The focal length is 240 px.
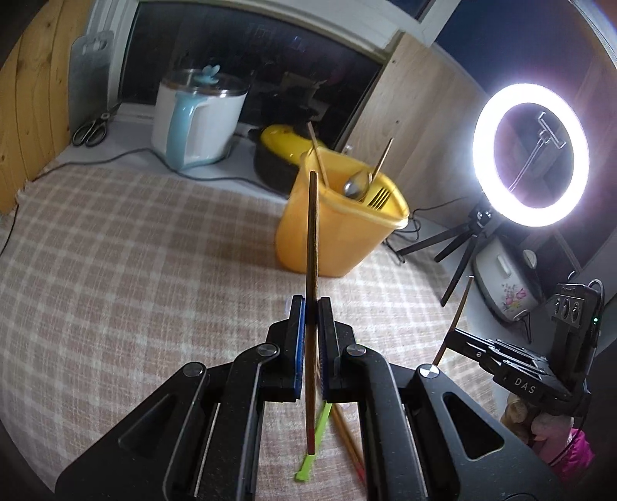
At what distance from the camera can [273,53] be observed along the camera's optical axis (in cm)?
41.2

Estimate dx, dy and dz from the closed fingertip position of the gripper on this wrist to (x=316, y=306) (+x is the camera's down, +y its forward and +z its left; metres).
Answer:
(-0.003, -0.013, -0.004)

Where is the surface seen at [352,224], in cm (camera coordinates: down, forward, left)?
(-2.2, 26.0, -4.7)

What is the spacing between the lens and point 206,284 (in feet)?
0.864

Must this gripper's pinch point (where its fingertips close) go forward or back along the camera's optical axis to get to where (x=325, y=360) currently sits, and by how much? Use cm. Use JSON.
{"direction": "back", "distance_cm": 5.2}

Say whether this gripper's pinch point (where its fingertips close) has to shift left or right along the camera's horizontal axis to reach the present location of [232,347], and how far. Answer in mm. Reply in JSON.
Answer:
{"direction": "left", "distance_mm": 82}

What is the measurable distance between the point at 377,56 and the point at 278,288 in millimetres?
535

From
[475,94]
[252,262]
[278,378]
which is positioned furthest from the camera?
[475,94]

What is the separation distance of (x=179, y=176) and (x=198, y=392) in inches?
15.40

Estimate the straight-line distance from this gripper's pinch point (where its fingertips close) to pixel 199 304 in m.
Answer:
0.170

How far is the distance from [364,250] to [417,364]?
203 mm

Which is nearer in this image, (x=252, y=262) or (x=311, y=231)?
(x=311, y=231)

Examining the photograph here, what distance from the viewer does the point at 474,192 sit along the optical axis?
0.651 metres

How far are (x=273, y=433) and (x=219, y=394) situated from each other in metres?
0.184

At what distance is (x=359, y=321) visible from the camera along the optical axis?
0.325 metres

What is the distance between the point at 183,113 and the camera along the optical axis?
0.274 m

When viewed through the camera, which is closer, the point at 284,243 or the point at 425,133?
the point at 284,243

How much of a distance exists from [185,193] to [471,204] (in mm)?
844

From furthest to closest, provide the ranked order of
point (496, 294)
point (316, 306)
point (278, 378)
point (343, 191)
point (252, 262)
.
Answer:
1. point (496, 294)
2. point (343, 191)
3. point (252, 262)
4. point (316, 306)
5. point (278, 378)

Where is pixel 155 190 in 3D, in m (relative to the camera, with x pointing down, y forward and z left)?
(-0.084, 0.313, 0.242)

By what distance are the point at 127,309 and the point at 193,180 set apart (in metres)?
0.254

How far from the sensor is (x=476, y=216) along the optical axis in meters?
0.367

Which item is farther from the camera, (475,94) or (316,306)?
(475,94)

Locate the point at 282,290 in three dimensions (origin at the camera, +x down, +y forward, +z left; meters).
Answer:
(0.060, 0.306, 0.035)

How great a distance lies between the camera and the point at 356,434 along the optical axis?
207mm

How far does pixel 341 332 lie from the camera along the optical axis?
0.305ft

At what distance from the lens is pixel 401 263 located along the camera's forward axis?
0.467m
